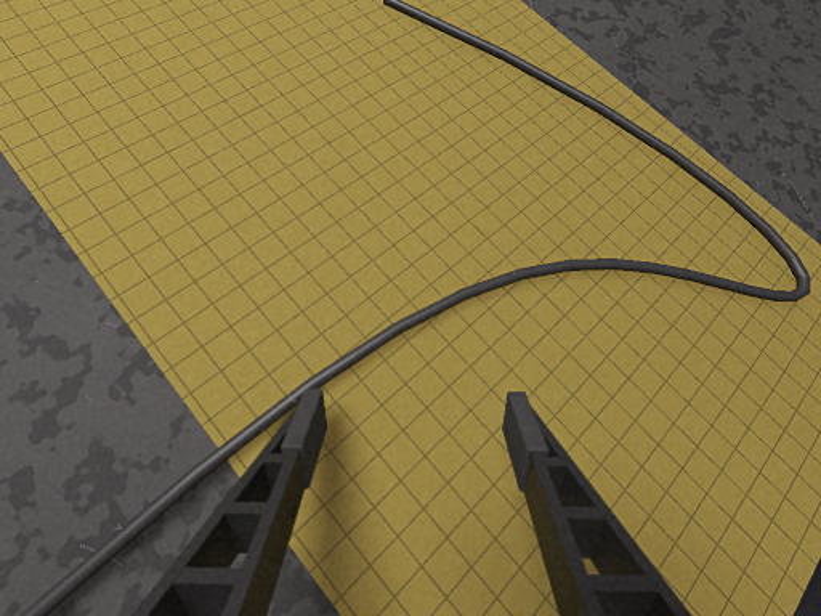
[request] Does the surface at (632, 182) lie on the left-hand or right-hand side of the gripper?
[reply] right
[request] from the fingertips, is the surface at (202, 148) under 200 mm away
Write 1 for yes and 0 for no.
[reply] 1
[request] Left/right offset of the surface at (329, 303) with respect to the end effector? Answer in millimeters. Number only. Positive means right.
[reply] -34
[request] In the gripper's frame of reference, is the surface at (329, 303) up or down from the jaws' axis, and how much? Answer in millimeters. Number only. Count up as positive.
[reply] 21
[request] How much does the wrist need to advance for the fingertips to be even with the surface at (329, 303)? Answer in millimeters. Number only.
[reply] 36
